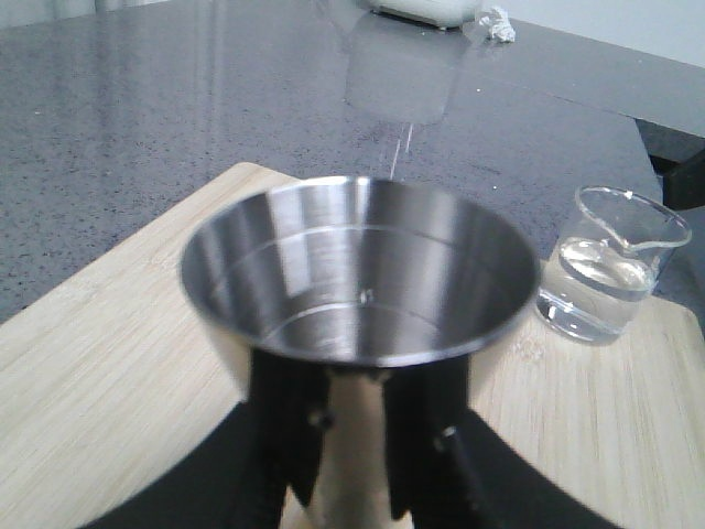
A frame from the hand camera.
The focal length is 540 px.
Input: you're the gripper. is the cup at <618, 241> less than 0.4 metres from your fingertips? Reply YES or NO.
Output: YES
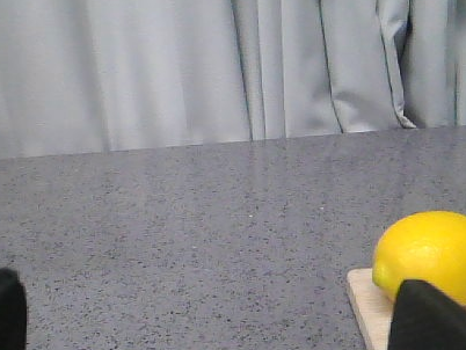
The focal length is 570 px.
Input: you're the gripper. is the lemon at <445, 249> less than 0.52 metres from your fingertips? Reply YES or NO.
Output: YES
